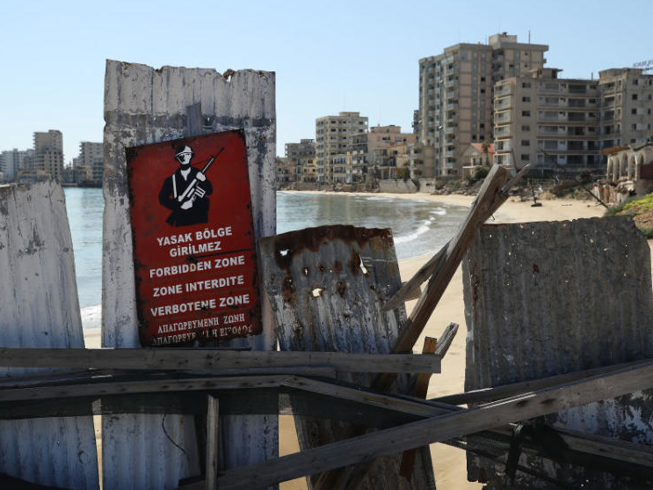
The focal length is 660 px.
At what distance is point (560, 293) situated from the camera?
3106 mm

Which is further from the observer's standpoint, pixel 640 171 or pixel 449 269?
pixel 640 171

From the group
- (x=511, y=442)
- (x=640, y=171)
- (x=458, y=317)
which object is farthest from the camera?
(x=640, y=171)

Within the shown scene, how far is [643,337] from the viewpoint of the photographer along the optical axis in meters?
3.12

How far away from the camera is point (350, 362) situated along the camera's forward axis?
2.96m

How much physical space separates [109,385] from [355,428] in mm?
1108

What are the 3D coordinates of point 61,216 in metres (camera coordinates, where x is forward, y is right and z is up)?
(3.13, -1.22, 0.13)

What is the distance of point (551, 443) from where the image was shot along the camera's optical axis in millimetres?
2787

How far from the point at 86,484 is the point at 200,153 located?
5.36 ft

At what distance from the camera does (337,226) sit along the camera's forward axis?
3.18m

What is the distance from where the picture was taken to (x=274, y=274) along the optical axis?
3180 mm

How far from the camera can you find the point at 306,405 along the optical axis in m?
2.91

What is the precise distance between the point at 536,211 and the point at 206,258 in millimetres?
48594

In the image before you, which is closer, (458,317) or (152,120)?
(152,120)

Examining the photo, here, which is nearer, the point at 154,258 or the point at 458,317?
the point at 154,258

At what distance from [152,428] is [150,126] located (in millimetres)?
1414

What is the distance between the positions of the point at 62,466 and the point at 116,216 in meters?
1.18

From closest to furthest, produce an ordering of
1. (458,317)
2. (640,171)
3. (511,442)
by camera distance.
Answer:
(511,442) < (458,317) < (640,171)

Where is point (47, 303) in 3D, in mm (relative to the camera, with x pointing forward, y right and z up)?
(3132, -1290, -269)

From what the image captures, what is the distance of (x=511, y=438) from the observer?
2819 millimetres

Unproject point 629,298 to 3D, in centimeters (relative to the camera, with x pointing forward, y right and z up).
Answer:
(312, 146, -26)

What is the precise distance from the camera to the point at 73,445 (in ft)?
10.1

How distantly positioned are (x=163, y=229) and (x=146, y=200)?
158 millimetres
